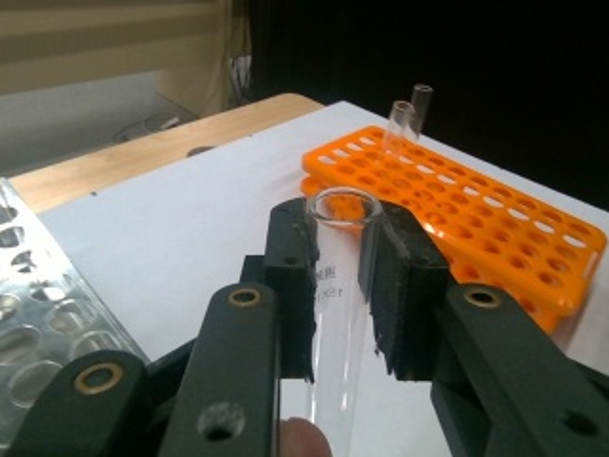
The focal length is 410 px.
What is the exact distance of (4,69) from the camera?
1263 millimetres

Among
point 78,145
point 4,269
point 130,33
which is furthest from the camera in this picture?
point 78,145

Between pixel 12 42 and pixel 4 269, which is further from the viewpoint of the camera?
pixel 12 42

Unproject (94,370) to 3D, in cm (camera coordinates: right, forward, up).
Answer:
(-3.1, 6.1, -2.1)

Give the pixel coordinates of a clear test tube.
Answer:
[339, 305]

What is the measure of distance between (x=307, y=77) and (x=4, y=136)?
132.6 cm

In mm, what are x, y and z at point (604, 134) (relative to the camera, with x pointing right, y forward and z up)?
(655, 912, 206)

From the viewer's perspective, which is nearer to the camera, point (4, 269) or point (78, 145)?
point (4, 269)

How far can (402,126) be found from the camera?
33.3 cm

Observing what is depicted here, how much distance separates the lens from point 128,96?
2.189m

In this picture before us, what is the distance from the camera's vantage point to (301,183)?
0.396 m

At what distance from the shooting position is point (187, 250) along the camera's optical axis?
1.092ft

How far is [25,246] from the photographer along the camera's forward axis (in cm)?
21.2

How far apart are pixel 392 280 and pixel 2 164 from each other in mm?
1914

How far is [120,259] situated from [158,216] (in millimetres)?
60

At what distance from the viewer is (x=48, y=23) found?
1.288 m

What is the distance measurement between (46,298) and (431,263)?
0.599ft

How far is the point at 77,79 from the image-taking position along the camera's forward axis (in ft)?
4.721
